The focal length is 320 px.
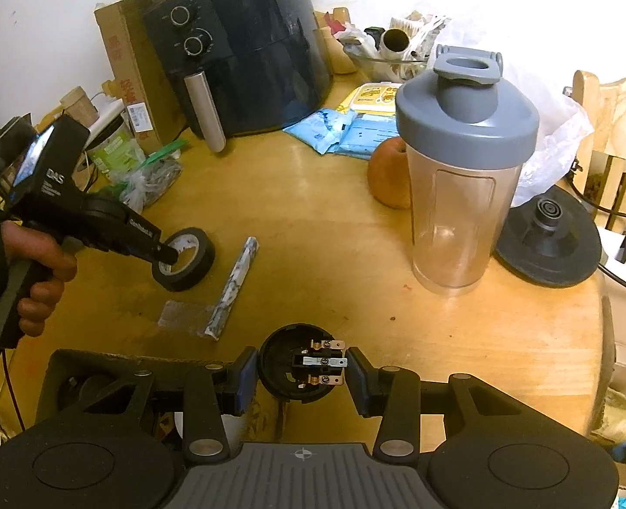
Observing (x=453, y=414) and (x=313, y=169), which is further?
(x=313, y=169)

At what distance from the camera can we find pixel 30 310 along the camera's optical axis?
0.17 meters

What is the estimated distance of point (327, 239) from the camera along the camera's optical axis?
13.81 inches

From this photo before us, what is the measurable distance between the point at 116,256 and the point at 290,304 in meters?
0.30

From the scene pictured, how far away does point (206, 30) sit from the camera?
0.37m

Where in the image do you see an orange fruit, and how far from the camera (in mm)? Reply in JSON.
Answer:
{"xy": [388, 179], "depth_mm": 321}

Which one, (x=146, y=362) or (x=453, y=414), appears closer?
(x=453, y=414)

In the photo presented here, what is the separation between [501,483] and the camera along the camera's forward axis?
39mm

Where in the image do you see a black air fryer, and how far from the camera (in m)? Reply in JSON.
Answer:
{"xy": [241, 53], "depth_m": 0.405}

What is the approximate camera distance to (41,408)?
20.4 centimetres

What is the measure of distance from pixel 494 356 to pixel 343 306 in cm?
14.4

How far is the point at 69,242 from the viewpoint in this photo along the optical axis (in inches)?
8.51

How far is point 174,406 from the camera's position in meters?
0.08

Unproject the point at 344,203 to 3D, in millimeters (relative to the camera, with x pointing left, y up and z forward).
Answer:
(-37, 60, 380)

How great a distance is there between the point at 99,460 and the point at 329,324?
25.4 centimetres

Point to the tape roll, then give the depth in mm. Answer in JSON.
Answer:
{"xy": [189, 261], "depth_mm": 329}

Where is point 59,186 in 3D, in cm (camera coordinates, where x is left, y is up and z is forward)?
(18.5, 5.4, 18.2)

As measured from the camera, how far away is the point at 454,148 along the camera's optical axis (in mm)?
153

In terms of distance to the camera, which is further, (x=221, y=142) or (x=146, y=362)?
(x=221, y=142)

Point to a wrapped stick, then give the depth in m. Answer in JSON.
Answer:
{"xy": [232, 287], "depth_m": 0.320}

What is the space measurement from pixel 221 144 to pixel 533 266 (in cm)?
44.1

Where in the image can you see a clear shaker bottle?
(462,192)
